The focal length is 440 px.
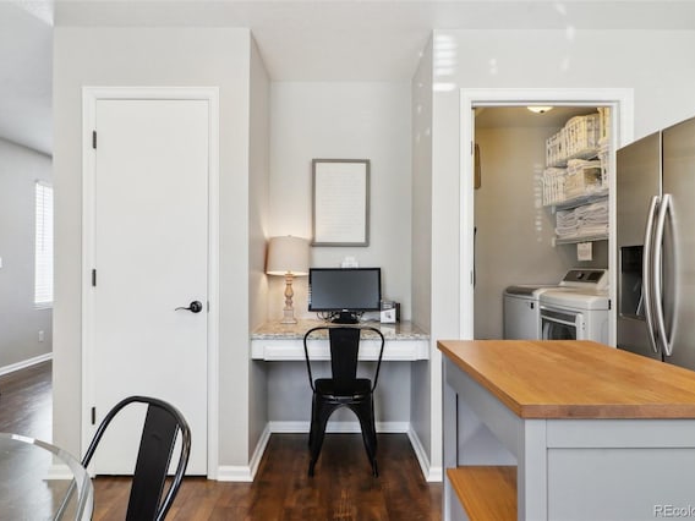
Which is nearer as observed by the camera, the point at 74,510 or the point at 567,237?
the point at 74,510

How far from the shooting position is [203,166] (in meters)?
2.54

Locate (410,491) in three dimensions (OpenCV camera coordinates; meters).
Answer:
(0.34, 1.26, 2.40)

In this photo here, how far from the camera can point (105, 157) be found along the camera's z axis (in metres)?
2.53

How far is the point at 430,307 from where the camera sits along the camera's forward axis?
259cm

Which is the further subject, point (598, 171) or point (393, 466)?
point (598, 171)

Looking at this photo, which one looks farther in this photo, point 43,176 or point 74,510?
point 43,176

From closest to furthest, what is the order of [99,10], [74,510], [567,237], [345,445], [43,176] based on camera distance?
1. [74,510]
2. [99,10]
3. [345,445]
4. [567,237]
5. [43,176]

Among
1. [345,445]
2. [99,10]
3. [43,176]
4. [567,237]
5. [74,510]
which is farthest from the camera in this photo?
[43,176]

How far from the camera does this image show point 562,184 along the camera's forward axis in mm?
3773

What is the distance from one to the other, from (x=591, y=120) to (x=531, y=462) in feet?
10.7

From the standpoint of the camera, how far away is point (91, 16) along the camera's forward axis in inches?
94.5

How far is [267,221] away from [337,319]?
880 millimetres

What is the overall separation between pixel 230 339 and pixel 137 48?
1778mm

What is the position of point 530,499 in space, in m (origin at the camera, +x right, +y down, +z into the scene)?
(0.35, 0.46, 0.85)

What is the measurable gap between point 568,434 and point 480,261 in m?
3.49

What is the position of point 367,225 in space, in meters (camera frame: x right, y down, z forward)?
(0.15, -0.26, 3.31)

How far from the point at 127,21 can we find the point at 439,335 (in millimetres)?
2528

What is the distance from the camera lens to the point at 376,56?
288cm

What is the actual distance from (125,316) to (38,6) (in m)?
1.75

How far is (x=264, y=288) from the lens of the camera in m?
3.10

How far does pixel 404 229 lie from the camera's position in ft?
10.9

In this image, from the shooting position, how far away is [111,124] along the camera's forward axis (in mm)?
2528
